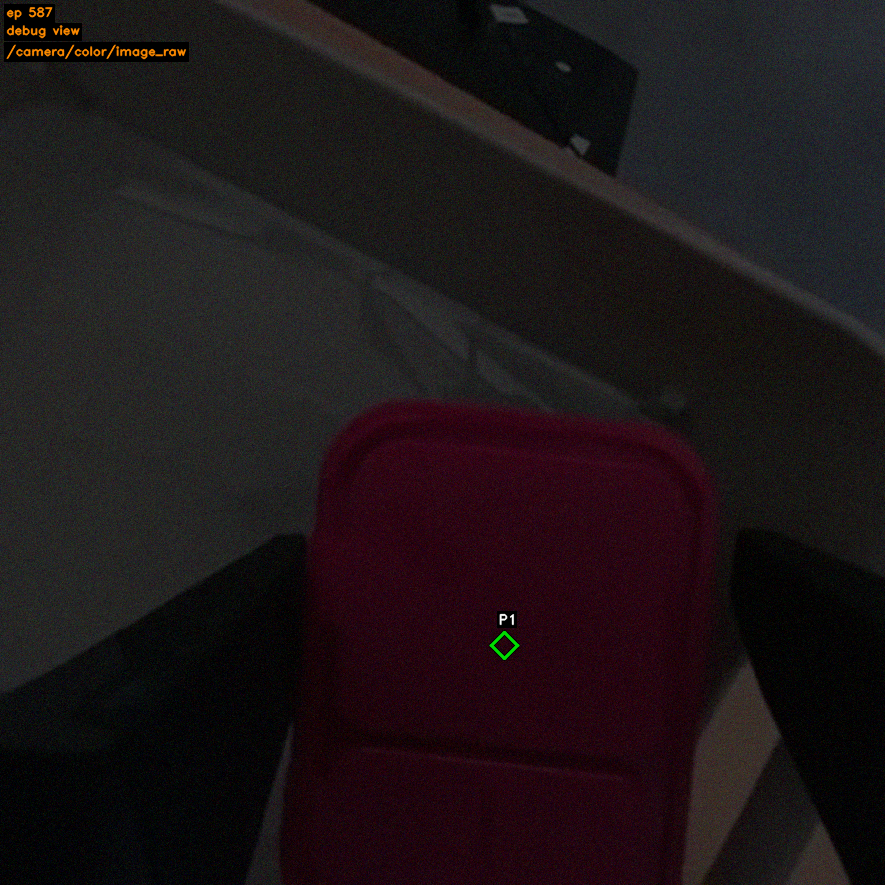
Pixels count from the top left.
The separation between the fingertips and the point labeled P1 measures 0.02 meters.
